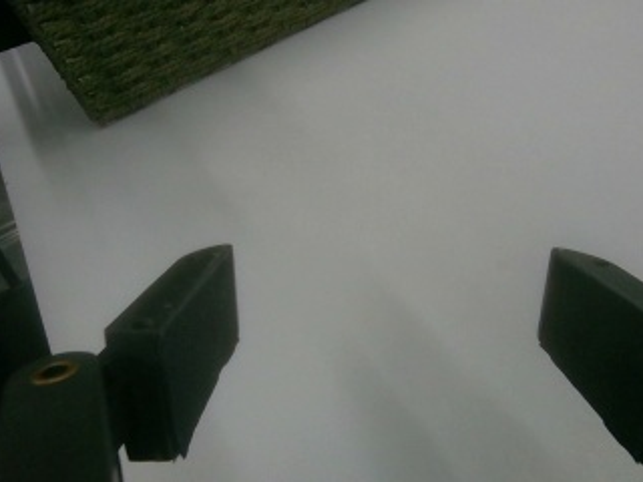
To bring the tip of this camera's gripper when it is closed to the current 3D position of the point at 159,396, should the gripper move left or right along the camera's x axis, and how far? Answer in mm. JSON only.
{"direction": "left", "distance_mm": 41}

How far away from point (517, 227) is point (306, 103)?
0.551 feet

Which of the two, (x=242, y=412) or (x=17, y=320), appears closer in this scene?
(x=242, y=412)

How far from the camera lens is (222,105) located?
1.051ft

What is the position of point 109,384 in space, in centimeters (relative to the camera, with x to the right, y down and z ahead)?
(-3.3, 2.2, 6.9)

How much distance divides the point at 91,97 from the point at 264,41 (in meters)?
0.136

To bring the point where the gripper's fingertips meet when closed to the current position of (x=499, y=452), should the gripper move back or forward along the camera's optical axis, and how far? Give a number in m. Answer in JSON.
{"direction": "forward", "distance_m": 0.043}

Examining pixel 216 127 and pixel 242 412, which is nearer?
pixel 242 412

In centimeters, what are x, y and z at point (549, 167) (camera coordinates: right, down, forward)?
(12.6, -4.0, 23.2)

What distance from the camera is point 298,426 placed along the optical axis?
174 millimetres

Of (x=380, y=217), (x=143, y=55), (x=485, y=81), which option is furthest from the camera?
(x=143, y=55)

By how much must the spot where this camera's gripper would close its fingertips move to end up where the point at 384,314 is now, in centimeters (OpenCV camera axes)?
(1.3, 2.7, 8.5)

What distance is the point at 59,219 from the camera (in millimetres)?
275

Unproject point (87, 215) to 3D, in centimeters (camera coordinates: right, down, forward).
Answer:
(-14.1, -1.5, 27.3)

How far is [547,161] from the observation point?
0.235 metres

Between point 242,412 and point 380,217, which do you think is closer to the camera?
point 242,412

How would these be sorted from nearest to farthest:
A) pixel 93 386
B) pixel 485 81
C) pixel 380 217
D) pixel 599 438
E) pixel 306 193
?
pixel 93 386
pixel 599 438
pixel 380 217
pixel 306 193
pixel 485 81

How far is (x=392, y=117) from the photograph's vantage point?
28.1 cm

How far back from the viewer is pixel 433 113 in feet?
0.907

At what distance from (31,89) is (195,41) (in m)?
0.159

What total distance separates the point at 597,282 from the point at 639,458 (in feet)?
0.098

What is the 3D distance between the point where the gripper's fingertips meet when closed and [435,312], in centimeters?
9.2

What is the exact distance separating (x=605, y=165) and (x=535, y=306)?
0.101m

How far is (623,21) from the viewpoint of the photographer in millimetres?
306

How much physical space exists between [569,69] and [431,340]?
0.220 meters

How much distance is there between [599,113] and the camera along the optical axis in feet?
0.823

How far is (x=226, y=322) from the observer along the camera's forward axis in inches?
3.60
